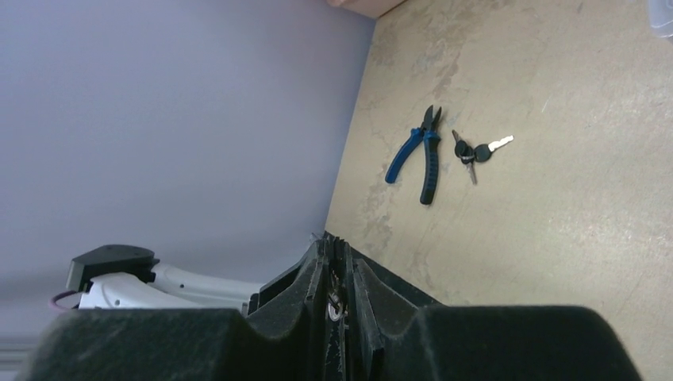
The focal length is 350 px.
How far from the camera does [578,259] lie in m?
0.321

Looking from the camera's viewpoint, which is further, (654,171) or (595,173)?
(595,173)

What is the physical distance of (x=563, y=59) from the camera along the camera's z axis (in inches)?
14.66

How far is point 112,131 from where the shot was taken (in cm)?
62.4

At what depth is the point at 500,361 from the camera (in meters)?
0.031

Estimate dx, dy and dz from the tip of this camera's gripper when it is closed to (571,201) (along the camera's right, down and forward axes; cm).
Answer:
(22.7, -2.0, 18.9)

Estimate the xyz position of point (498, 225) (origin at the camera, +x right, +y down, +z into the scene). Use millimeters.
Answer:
(183, 36, 405)

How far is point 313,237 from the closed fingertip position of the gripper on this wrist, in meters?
0.693

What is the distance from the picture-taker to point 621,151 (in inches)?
12.10

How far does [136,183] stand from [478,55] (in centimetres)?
63.6

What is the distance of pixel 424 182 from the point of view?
50.8cm

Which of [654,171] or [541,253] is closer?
[654,171]

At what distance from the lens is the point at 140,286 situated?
1.242 ft

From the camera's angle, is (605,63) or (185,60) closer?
(605,63)

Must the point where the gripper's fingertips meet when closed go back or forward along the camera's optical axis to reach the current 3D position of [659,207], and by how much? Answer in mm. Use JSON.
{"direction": "forward", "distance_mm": 128}

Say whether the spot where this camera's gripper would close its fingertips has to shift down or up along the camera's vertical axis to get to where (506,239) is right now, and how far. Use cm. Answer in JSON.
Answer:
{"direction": "down", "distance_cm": 2.4}

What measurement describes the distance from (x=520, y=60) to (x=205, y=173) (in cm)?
58.8

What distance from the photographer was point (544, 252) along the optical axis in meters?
0.351

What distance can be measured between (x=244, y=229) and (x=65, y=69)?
1.399 ft

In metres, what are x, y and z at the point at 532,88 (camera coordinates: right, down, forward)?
(0.220, -0.124, 0.398)

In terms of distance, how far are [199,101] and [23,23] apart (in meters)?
0.279

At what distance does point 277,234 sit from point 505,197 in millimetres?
528

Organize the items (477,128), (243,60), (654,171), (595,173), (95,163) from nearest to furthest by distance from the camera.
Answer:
(654,171) < (595,173) < (477,128) < (95,163) < (243,60)

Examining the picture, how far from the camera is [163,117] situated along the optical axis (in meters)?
0.656

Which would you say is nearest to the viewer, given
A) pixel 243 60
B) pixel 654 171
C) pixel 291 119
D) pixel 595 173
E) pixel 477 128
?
pixel 654 171

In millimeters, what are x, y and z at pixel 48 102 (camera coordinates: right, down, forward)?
(-499, -157, 578)

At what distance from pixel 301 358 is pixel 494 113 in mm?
445
